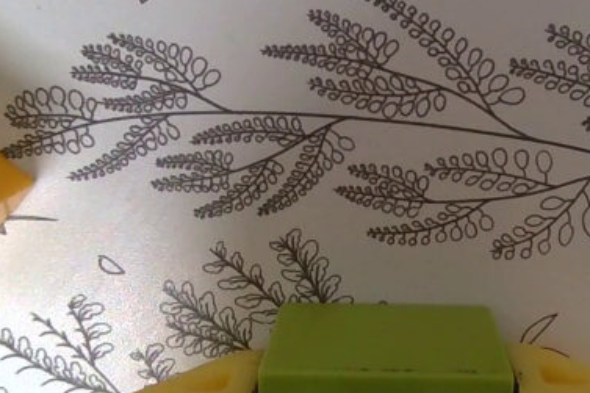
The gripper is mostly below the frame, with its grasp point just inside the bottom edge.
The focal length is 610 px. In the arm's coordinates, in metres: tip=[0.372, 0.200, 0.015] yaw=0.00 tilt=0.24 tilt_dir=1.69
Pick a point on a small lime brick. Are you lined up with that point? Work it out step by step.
Small lime brick: at (385, 390)
Spot straight below the gripper: (381, 379)
Offset right in the picture ~ 0.001 m
Offset up in the picture ~ 0.009 m
Picture right, in the arm's axes = (cos(yaw), sin(yaw)) = (cos(0.00), sin(0.00)) = (1.000, 0.000)
Picture up, in the arm's axes = (-sin(yaw), cos(yaw)) = (0.000, 1.000)
Move = offset right * picture right + offset up * picture up = 0.001 * (1.000, 0.000) + 0.009 * (0.000, 1.000) = (0.001, 0.009) m
Goal = tip + move = (0.372, 0.200) + (0.001, 0.009) = (0.373, 0.209) m
Distance to move = sqrt(0.001**2 + 0.009**2) = 0.009 m
Lined up (within 0.02 m)? 0.009 < 0.02, so yes
